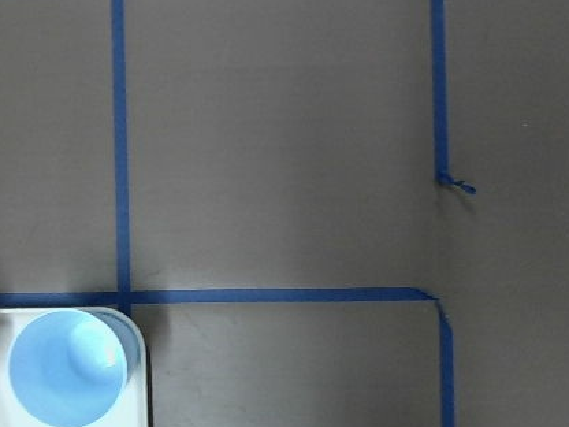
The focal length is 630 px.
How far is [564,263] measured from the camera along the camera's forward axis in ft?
1.572

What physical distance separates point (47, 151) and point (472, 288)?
0.334 metres

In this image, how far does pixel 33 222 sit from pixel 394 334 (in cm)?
28.4

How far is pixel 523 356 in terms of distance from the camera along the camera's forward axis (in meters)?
0.473

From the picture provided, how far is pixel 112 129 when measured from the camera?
47.8 centimetres

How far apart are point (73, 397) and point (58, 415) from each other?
1.30 inches

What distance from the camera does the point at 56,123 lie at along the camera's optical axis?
18.78 inches

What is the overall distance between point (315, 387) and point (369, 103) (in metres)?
0.215

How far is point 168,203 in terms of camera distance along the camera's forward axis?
475 millimetres

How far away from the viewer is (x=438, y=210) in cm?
48.0

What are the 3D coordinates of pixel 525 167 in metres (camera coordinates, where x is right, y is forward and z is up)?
(0.177, 0.484, 0.033)

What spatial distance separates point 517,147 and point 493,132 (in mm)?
21

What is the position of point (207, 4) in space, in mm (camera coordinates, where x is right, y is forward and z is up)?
(-59, 488, 157)

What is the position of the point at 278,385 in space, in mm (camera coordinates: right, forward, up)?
(-4, 466, -128)

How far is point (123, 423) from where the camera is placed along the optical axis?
1.504 ft

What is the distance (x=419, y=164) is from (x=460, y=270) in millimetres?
83

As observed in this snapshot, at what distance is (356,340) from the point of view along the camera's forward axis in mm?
470

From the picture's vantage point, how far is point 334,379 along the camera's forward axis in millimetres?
467
